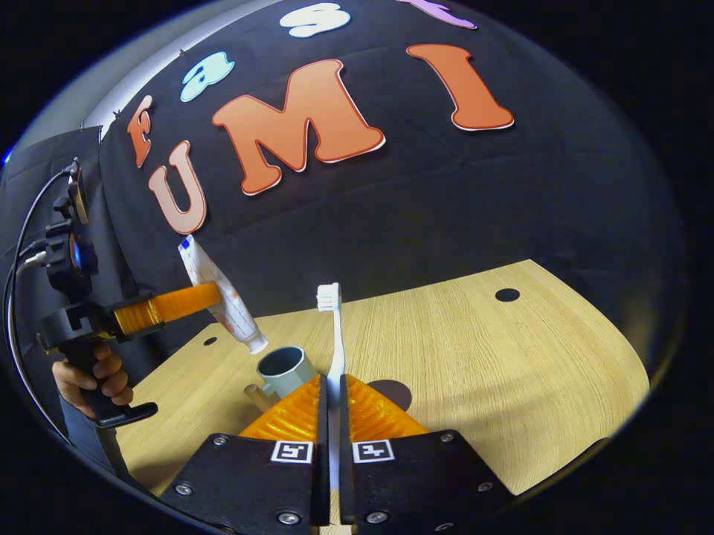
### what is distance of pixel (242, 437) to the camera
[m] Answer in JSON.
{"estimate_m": 0.056}

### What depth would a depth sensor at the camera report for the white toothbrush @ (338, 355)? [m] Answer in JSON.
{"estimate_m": 0.150}

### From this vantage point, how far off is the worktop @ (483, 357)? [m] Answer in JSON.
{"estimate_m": 0.282}

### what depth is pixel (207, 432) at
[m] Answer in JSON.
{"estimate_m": 0.229}

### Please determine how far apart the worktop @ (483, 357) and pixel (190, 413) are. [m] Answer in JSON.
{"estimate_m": 0.510}

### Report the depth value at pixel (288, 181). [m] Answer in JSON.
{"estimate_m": 0.497}

